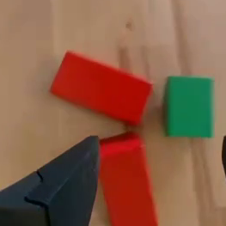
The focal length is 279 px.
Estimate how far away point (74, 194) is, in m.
0.076
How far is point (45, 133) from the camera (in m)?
0.182
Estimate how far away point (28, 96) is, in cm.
18.4
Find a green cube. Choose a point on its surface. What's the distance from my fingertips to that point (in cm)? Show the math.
Where the fingertips would meet: at (164, 147), depth: about 10.9 cm
Green cube: at (190, 106), depth: about 17.5 cm
Forward = object depth - fingertip depth = 17.5 - 10.9 = 6.6 cm
Right of the fingertips: about 2.3 cm
Down from the fingertips: about -1.4 cm
Distance = sqrt(forward^2 + right^2 + down^2) = sqrt(6.6^2 + 2.3^2 + (-1.4)^2) = 7.1 cm
